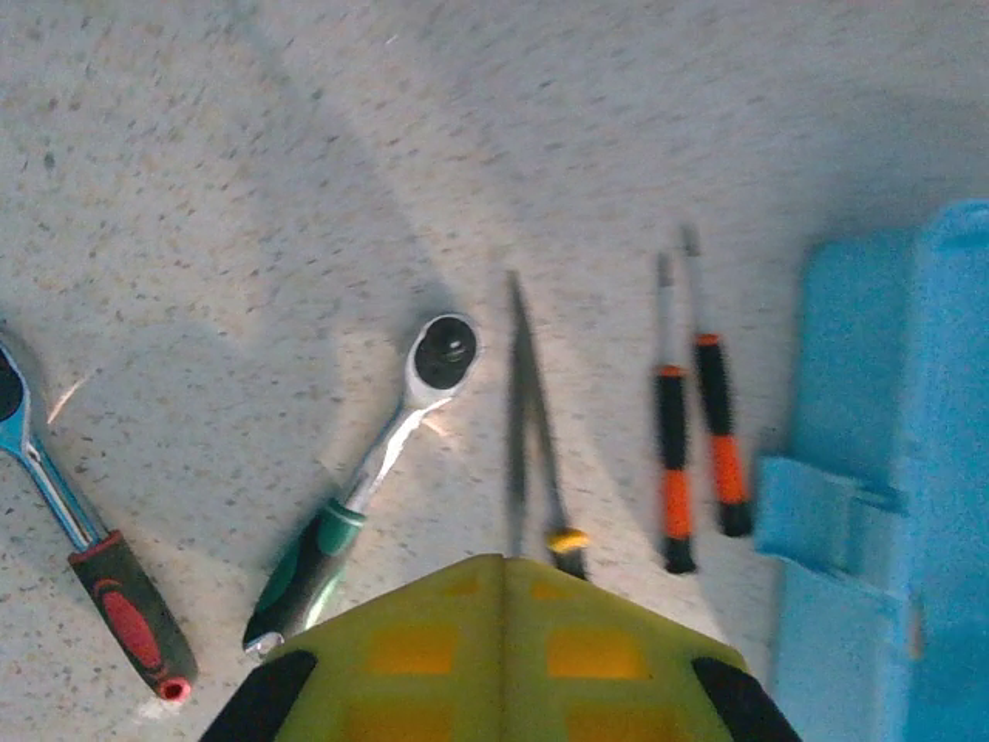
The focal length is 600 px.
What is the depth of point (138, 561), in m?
0.23
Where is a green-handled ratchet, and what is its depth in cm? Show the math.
Pixel: (363, 495)
Endpoints: (256, 654), (466, 319)
Size in the image = √((466 - 256)² + (654 - 319)²) = 395 px
Physical size ≈ 15.1 cm
Distance = focal length × physical size / size in the image = 600 × 15.1 / 395 = 22.9 cm
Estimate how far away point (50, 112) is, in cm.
20.6
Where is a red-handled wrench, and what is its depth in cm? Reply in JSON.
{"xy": [93, 534], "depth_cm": 21.1}
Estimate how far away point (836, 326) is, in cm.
26.1
